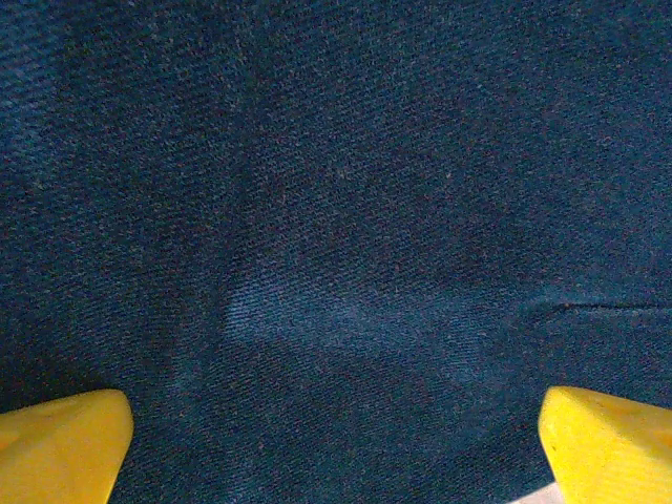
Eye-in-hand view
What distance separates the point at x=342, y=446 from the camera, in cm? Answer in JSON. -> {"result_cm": 12.0}
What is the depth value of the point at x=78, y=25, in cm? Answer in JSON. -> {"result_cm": 6.4}
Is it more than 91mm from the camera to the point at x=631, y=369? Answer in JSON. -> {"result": true}
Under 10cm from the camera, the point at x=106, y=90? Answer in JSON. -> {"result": true}
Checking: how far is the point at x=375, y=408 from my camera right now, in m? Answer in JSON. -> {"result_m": 0.121}
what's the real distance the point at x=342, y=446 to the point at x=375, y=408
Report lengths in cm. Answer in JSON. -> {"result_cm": 1.5}
